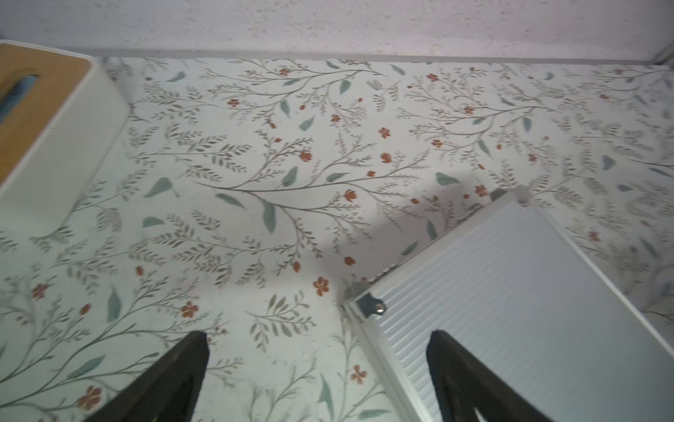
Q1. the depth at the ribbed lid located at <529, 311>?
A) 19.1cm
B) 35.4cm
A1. A)

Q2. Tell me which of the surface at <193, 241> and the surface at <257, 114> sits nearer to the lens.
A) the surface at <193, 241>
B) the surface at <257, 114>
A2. A)

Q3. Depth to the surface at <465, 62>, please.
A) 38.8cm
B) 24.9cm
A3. A)

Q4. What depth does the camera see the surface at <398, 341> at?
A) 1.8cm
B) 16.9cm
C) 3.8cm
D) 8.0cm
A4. B)

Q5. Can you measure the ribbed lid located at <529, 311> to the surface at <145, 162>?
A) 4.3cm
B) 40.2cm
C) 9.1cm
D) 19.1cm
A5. B)

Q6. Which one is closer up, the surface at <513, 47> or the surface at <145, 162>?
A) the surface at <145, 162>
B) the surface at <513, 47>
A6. A)

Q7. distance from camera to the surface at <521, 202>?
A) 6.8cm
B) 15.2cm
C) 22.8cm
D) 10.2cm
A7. C)

